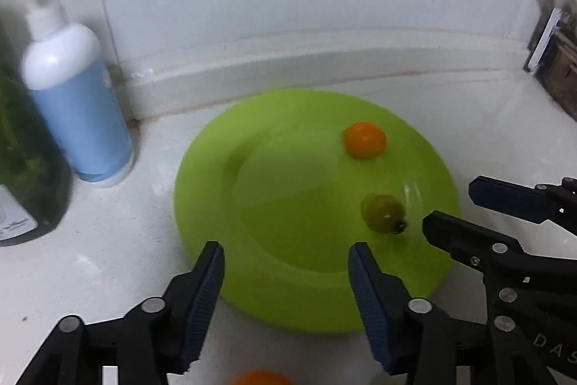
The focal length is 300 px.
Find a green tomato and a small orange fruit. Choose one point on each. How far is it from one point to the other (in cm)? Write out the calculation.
Green tomato: at (383, 213), depth ≈ 19.5 cm
Small orange fruit: at (364, 140), depth ≈ 23.5 cm
Gap across the image ≈ 5.4 cm
Depth gap = 23.5 − 19.5 = 4.0 cm
Total distance = √(gap across the image² + depth gap²) = √(5.4² + 4.0²) = 6.7 cm
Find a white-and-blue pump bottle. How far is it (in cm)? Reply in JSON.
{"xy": [75, 95], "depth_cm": 15.4}
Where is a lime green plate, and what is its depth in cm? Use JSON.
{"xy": [270, 203], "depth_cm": 22.3}
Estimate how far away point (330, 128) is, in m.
0.275
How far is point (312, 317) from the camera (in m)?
0.160
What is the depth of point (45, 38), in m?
0.127
